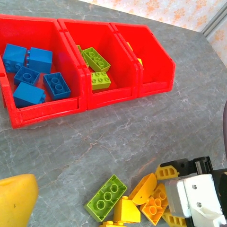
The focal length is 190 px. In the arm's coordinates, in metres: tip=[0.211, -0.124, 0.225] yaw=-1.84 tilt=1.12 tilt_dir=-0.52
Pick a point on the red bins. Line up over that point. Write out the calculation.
Red bins: at (46, 110)
Spot straight below the gripper: (56, 219)
Offset right in the picture: about -0.051 m
Offset up in the picture: about 0.143 m
Picture right, in the arm's axes = (cos(yaw), sin(yaw)) = (cos(-1.84), sin(-1.84)) = (-0.266, -0.964)
Picture up, in the arm's axes = (-sin(yaw), cos(yaw)) = (0.964, -0.266)
Move = offset right * picture right + offset up * picture up = -0.051 * (-0.266, -0.964) + 0.143 * (0.964, -0.266) = (0.151, 0.011) m
New position = tip + move = (0.211, -0.124) + (0.151, 0.011) = (0.362, -0.113) m
Length of the move = sqrt(0.151^2 + 0.011^2) = 0.151 m
Lined up already (within 0.02 m)? 0.151 >= 0.02, so no
